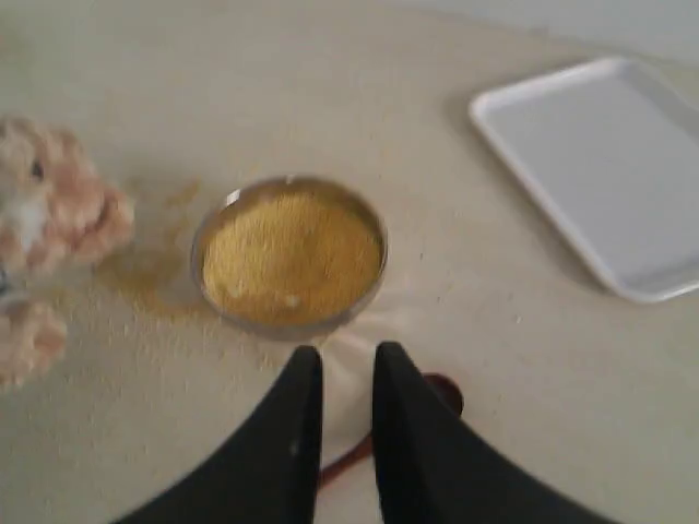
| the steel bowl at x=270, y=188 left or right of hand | left |
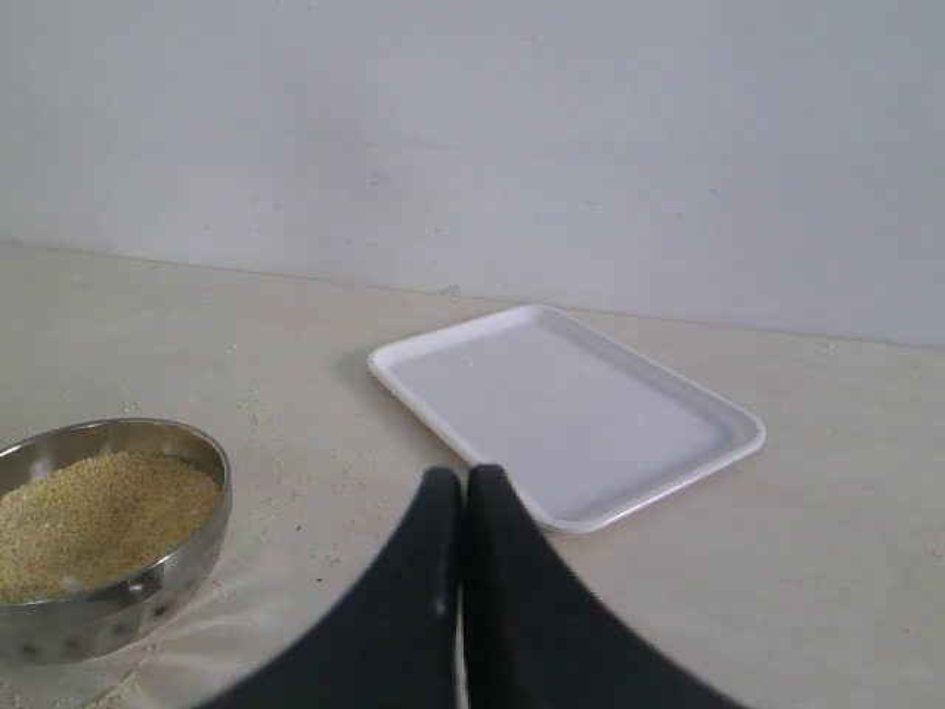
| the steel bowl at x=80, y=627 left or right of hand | left |
